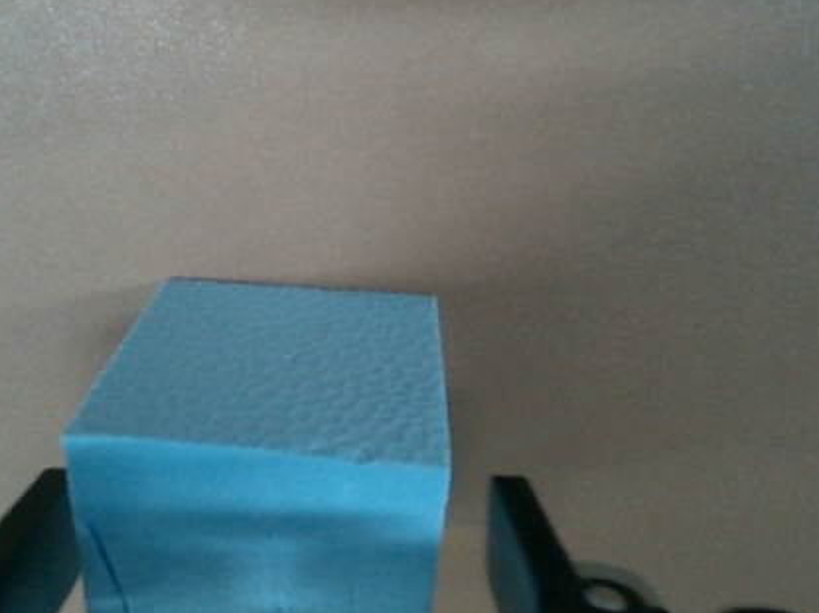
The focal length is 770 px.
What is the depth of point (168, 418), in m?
0.118
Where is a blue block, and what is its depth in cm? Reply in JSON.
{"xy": [259, 440], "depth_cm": 11.5}
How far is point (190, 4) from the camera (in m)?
0.144
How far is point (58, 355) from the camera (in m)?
0.171
